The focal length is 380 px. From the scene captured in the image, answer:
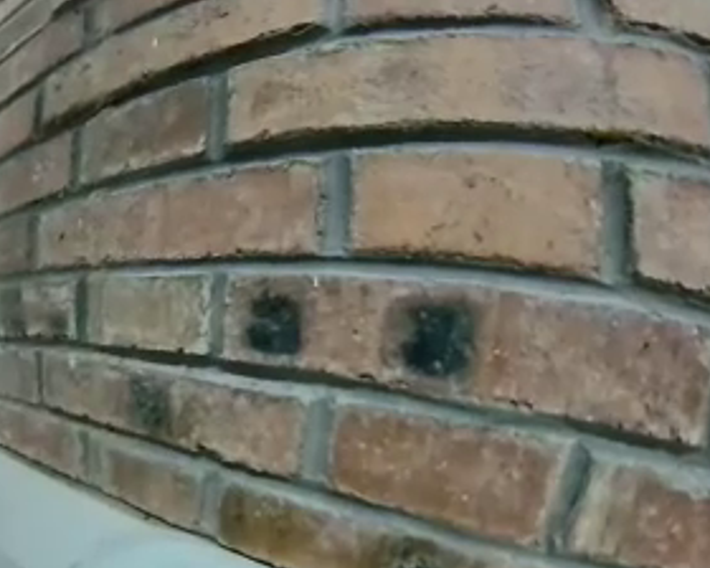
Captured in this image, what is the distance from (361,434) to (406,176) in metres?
0.122

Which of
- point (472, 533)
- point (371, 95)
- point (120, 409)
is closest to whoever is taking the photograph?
point (472, 533)

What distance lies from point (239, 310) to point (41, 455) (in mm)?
248

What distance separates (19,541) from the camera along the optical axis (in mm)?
145

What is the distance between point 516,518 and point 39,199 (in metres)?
0.384

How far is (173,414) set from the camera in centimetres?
20.9

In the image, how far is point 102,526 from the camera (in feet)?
0.624

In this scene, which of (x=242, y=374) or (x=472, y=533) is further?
(x=242, y=374)

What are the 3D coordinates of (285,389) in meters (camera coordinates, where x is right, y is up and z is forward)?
(-0.034, -0.053, 0.195)

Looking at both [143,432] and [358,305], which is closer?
[358,305]

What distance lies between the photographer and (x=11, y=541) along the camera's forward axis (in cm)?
14.3

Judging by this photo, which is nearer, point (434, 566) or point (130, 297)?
point (434, 566)

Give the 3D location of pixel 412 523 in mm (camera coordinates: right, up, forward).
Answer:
(36, -113, 173)

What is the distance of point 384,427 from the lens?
0.597 ft

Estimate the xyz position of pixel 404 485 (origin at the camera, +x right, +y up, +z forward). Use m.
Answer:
(0.029, -0.093, 0.176)

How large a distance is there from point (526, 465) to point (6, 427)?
0.429m

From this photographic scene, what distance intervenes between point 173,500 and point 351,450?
13.0 cm

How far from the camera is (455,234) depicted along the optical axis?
18.5cm

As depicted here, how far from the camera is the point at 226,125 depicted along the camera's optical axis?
0.216 metres

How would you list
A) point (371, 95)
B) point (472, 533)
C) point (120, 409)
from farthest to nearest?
point (120, 409)
point (371, 95)
point (472, 533)

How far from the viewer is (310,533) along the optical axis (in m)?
0.183

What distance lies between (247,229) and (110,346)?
12.6 centimetres

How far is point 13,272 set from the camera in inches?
10.13
